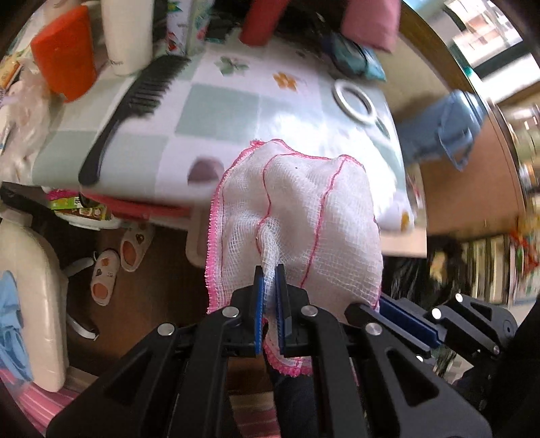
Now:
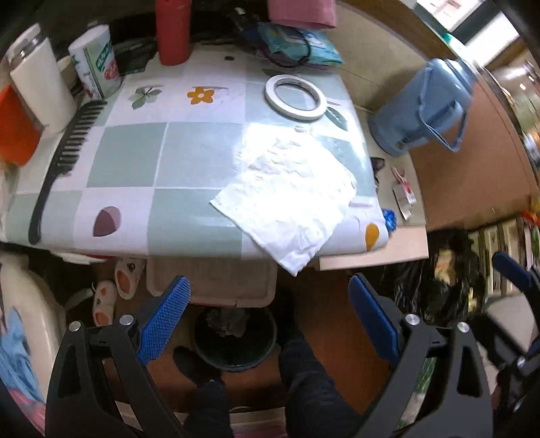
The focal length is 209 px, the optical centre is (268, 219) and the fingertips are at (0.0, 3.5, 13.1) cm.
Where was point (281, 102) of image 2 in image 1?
[347, 104]
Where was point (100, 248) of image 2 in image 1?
[190, 195]
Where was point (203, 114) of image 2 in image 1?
[289, 98]
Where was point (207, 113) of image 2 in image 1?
[293, 98]
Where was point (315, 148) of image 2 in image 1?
[370, 147]
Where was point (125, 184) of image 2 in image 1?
[223, 139]
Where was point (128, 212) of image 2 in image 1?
[227, 164]
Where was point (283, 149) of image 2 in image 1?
[350, 142]
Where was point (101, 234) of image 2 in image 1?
[196, 180]
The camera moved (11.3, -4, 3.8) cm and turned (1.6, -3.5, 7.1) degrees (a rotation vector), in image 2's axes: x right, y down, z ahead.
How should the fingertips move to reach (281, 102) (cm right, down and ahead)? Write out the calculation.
In image 1: (347, 104)
Lens distortion: too large to triangulate
Depth by eye ≈ 26.5 cm
Right of the camera ≈ 1.8 cm
Down from the camera ≈ -16.8 cm
From the fingertips = (right, down, depth) - fingertips = (1.8, -16.8, 26.5) - (0.0, 3.5, 13.1) = (1.8, -20.3, 13.4) cm
Would closing now pinch that exact spot? no
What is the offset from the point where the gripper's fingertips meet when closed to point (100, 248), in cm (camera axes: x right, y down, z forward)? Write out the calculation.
In image 1: (190, 195)
Lens distortion: too large to triangulate
Depth by eye ≈ 16.7 cm
Right of the camera ≈ -18.0 cm
Down from the camera ≈ 3.2 cm
From the fingertips = (right, down, depth) - fingertips = (-18.0, 3.2, 16.7) - (0.0, 3.5, 13.1) = (-18.0, -0.3, 3.6) cm
Would closing now pinch that exact spot? no
